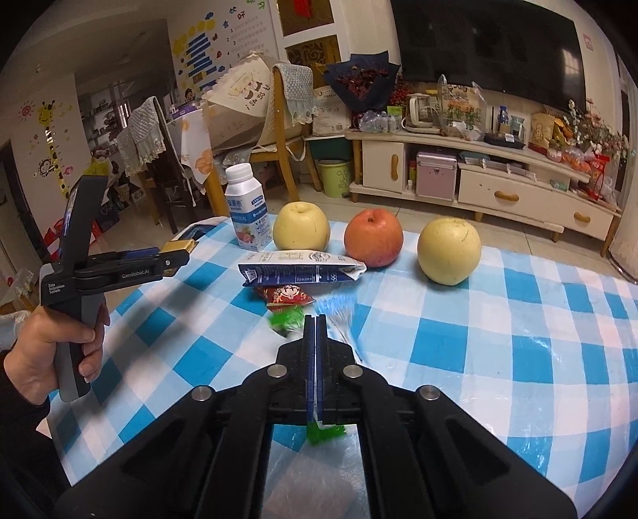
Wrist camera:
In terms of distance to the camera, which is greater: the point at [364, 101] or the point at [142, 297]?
The point at [364, 101].
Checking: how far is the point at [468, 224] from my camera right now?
0.233 m.
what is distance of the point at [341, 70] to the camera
1.124 m.
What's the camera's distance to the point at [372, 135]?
1.148 m.
